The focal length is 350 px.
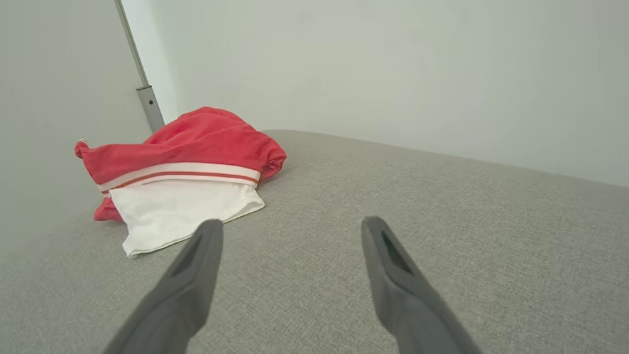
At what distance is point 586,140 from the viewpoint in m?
0.473

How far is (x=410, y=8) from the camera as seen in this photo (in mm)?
568

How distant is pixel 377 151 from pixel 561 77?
256mm

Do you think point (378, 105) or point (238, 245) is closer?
point (238, 245)

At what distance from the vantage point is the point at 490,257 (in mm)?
243

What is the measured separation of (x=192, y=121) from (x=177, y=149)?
9.0 cm

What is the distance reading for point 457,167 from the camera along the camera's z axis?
0.397 metres

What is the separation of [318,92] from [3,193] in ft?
2.864

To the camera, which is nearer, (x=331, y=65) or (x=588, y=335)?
(x=588, y=335)

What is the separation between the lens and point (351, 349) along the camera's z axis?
0.634ft

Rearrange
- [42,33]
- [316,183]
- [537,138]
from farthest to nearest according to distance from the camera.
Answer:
[42,33] > [537,138] > [316,183]

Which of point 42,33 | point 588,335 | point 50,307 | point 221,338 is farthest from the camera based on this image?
point 42,33

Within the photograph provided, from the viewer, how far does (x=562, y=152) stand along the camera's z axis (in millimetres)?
496

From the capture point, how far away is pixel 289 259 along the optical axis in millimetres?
273

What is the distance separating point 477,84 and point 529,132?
0.102 metres

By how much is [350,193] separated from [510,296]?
177 mm

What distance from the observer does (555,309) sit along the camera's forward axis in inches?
7.67

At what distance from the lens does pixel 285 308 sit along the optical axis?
228 mm

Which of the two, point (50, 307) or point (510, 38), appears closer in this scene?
point (50, 307)

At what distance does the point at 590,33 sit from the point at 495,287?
1.289 feet

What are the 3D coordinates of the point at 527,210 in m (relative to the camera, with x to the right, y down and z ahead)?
(0.177, 0.028, 0.291)

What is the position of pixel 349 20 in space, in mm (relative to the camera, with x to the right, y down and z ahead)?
(61, -269, 642)

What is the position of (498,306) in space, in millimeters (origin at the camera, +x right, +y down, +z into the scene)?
(110, 77, 202)
